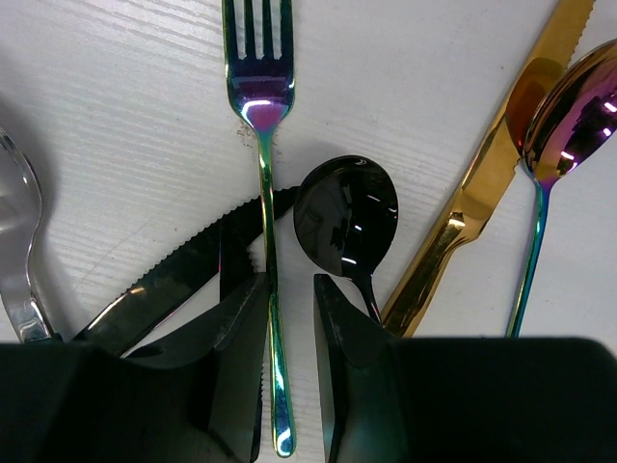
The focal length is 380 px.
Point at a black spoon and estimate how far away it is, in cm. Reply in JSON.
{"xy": [345, 212], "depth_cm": 13.0}
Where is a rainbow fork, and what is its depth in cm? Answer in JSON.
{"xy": [258, 106], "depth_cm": 13.1}
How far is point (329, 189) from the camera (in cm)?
12.7
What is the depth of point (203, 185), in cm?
13.9
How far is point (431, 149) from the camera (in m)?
0.146
